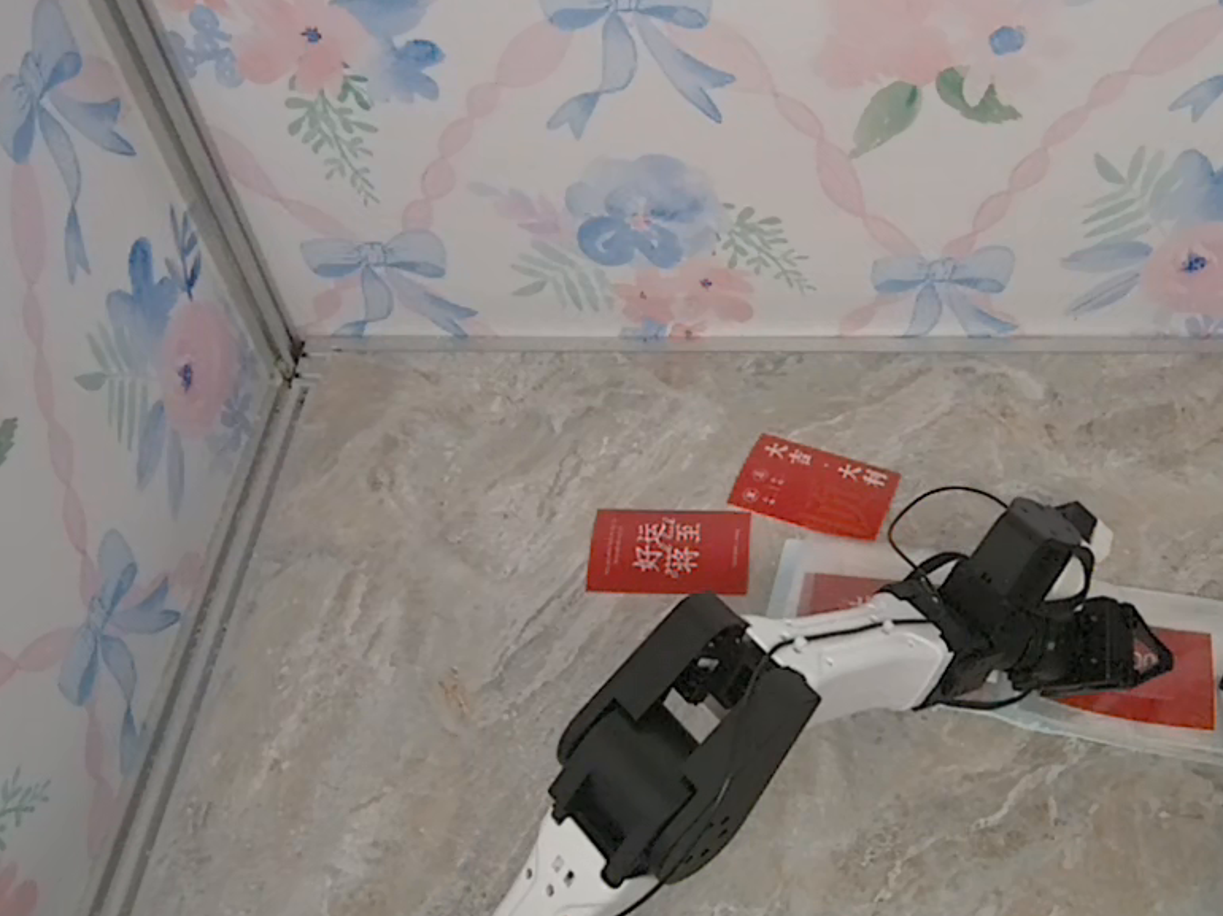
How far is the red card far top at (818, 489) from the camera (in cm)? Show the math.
Edges: (742, 469), (894, 509)
Physical size ≈ 14.8 cm
Apparent size = √((894 - 742)² + (509 - 469)²) = 157 px
Focal length ≈ 1190 px
Depth = focal length × physical size / apparent size = 1190 × 14.8 / 157 = 112.2 cm
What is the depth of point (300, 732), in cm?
95.8
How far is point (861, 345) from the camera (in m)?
1.251
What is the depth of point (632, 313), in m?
1.237
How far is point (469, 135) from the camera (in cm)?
107.4
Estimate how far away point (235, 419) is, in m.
1.195
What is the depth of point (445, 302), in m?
1.227
